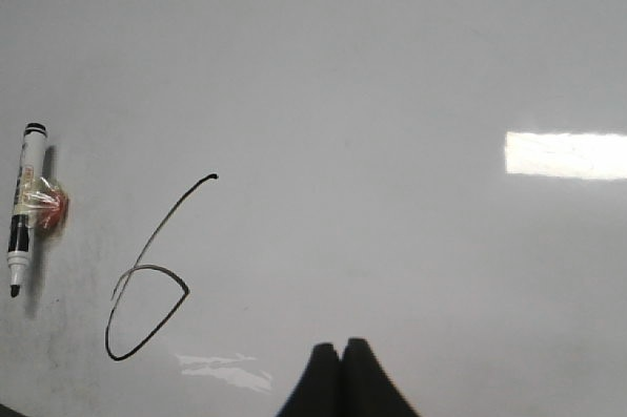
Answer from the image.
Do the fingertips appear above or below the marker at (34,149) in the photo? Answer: below
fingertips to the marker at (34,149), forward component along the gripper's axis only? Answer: about 29 cm
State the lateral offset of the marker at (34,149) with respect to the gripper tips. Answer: 23 cm to the left
